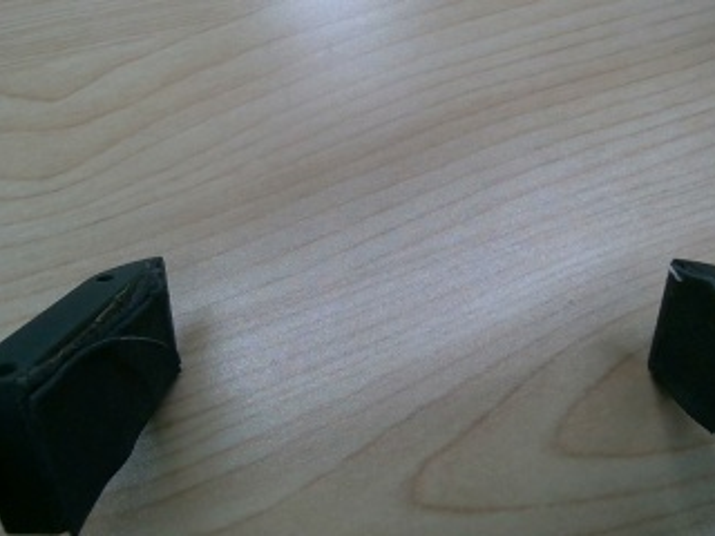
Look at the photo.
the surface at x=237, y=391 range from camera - 9 cm
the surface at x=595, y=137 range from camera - 12 cm
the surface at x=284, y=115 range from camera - 12 cm
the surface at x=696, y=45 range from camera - 13 cm
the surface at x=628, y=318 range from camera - 10 cm
